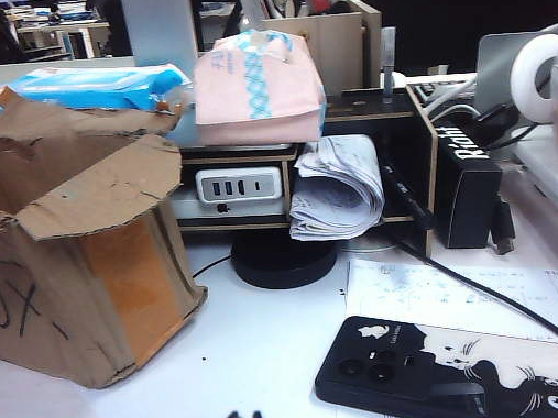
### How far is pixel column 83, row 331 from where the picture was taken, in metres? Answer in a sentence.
The depth of pixel column 83, row 331 is 0.315m.

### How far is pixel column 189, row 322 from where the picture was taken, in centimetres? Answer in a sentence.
From where the picture was taken, pixel column 189, row 322 is about 40.5cm away.

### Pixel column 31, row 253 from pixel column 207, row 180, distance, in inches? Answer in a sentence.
In the real scene, pixel column 31, row 253 and pixel column 207, row 180 are separated by 7.6in, point to point.

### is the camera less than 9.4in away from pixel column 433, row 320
No

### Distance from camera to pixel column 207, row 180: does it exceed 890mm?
No

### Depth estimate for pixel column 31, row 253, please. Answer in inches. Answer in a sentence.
From where the picture was taken, pixel column 31, row 253 is about 11.1in away.

